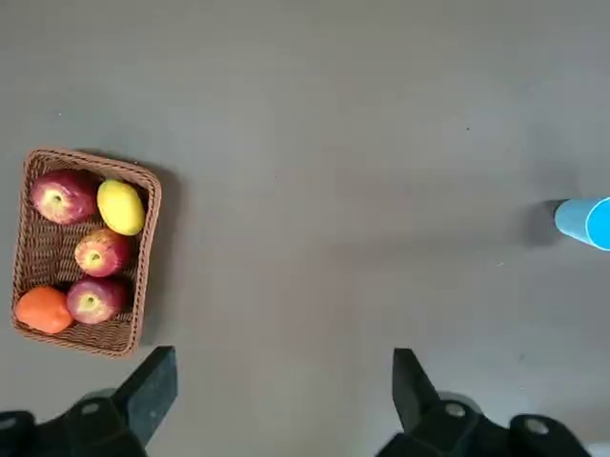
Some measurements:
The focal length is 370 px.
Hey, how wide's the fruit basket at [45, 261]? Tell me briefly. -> Probably around 194 millimetres.
